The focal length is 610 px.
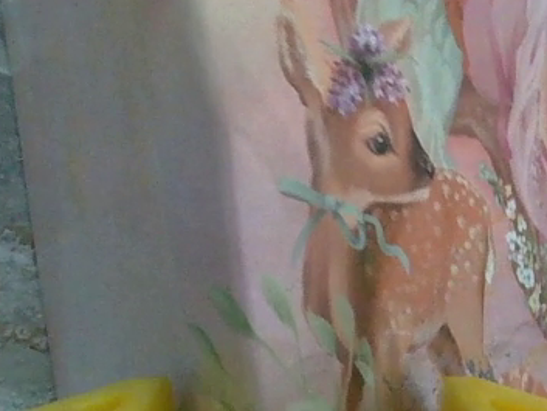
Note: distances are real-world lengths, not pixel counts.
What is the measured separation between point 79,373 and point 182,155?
6.8 cm

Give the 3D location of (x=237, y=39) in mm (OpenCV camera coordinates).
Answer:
(-5, -22, 79)

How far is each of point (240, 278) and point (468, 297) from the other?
47 millimetres

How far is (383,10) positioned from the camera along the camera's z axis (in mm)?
95

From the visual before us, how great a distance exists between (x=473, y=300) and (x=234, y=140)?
0.055 meters

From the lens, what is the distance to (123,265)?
104 mm

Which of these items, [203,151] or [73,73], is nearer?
[203,151]

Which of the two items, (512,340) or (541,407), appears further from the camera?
(512,340)

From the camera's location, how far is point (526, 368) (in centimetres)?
11.6

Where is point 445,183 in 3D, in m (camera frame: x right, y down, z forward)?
(0.029, -0.004, 0.103)

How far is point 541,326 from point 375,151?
5.7cm

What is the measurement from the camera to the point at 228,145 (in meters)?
0.078

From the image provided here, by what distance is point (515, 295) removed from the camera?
11.5cm

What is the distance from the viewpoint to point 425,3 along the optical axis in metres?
0.101

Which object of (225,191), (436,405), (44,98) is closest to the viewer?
(225,191)

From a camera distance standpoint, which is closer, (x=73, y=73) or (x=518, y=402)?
(x=518, y=402)

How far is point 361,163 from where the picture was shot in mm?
90

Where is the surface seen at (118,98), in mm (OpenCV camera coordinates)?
(-25, -17, 97)

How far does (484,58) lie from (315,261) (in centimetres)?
5.5

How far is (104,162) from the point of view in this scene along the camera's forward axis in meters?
0.105

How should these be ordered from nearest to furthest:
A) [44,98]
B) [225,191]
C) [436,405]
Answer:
[225,191]
[436,405]
[44,98]

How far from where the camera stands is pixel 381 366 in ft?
0.299

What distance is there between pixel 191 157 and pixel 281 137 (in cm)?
1.2
